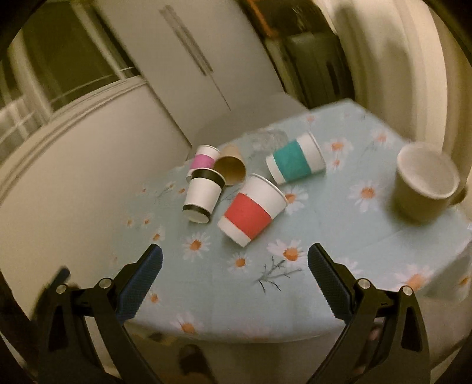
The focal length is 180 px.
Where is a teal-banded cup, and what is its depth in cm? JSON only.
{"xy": [295, 162], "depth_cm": 27.0}
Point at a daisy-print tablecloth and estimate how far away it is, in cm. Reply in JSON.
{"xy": [224, 295], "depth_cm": 22.5}
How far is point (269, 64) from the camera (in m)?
1.16
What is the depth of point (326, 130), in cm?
36.2
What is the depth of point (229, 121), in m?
0.79
